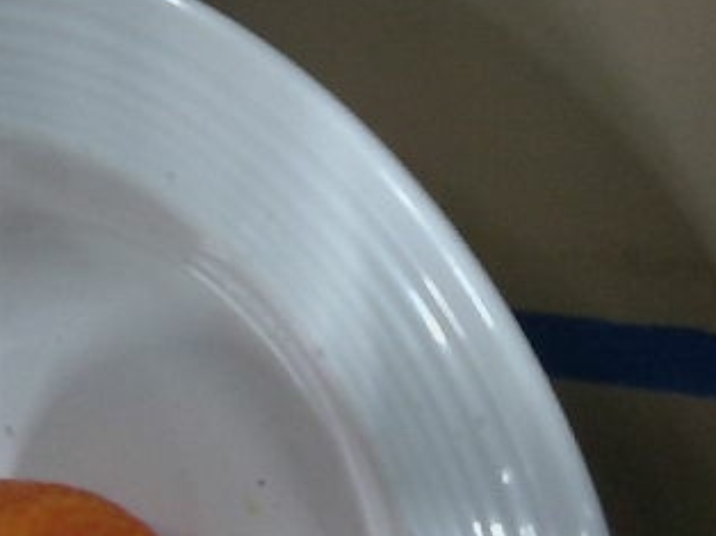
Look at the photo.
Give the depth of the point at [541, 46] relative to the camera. The distance from the camera to the point at [541, 46] comes out to 15.8 centimeters.
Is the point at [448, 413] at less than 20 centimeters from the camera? Yes
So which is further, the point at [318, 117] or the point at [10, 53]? For the point at [318, 117] versus the point at [10, 53], the deeper object is the point at [10, 53].
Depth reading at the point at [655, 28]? The scene depth at the point at [655, 28] is 15.0 centimeters.
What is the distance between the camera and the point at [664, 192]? Along the camera's viewing axis, the point at [664, 192] is 15.3 centimeters out.
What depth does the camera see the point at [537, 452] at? The range from the camera to the point at [537, 452] is 13.6 centimeters.
